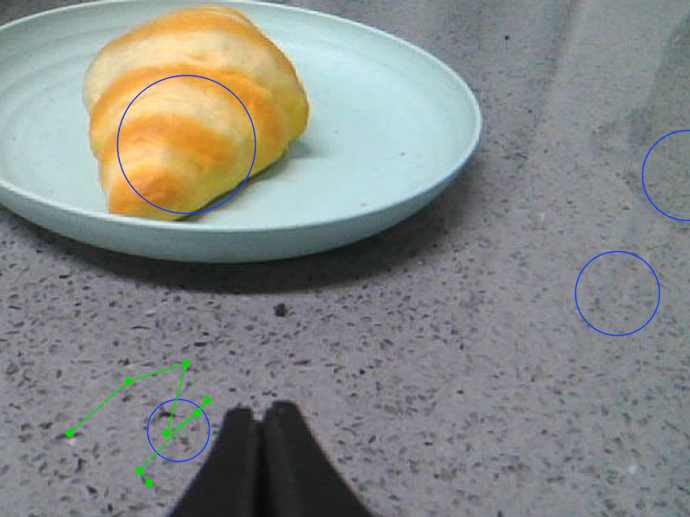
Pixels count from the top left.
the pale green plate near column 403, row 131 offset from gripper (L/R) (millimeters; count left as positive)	-60
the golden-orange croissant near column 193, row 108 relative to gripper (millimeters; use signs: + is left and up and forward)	23, 41, 135
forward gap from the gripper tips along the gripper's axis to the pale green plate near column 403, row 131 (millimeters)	195
